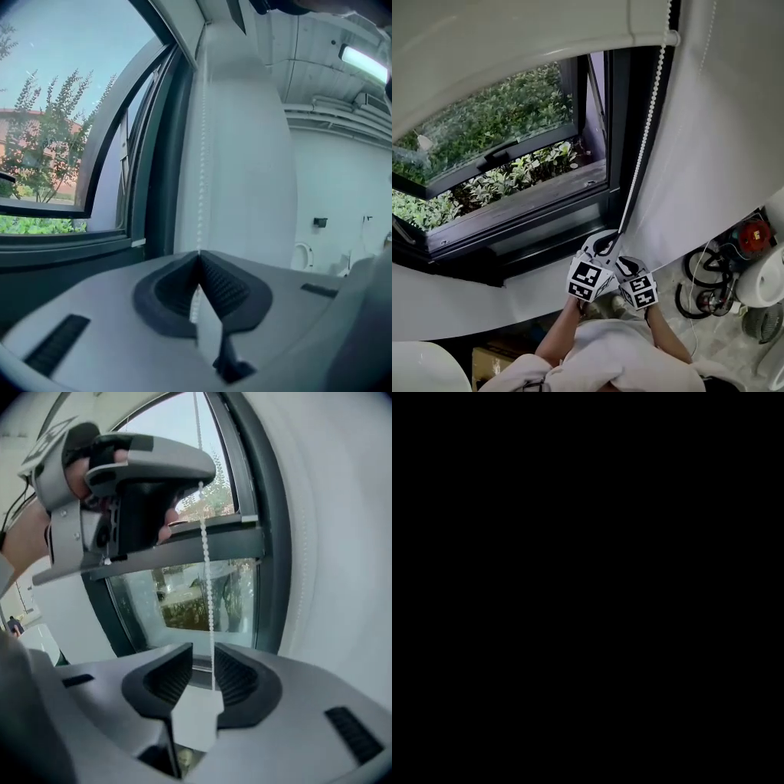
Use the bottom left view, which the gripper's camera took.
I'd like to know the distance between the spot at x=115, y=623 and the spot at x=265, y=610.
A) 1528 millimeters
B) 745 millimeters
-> B) 745 millimeters
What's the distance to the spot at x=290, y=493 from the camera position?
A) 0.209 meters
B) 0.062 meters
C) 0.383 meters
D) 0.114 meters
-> D) 0.114 meters
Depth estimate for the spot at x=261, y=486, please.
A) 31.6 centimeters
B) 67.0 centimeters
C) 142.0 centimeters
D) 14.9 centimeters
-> D) 14.9 centimeters
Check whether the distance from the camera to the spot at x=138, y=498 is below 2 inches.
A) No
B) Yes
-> A) No
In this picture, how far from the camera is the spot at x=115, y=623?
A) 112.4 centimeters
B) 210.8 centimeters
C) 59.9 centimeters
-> C) 59.9 centimeters
